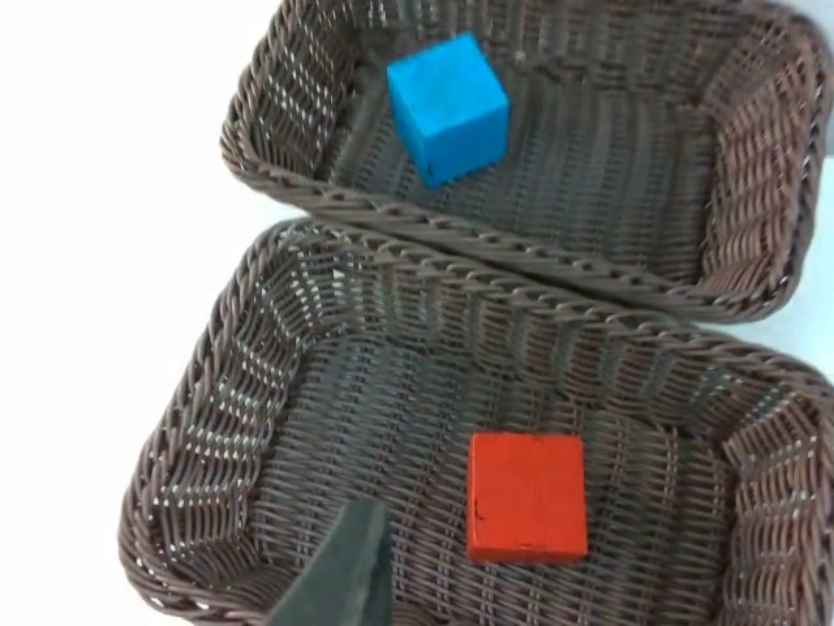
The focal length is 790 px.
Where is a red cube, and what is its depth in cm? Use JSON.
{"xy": [528, 496], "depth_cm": 34.1}
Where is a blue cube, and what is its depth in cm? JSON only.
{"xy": [446, 106], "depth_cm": 40.9}
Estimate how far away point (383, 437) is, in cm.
40.3
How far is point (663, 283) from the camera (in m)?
0.372
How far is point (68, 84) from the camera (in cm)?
51.5
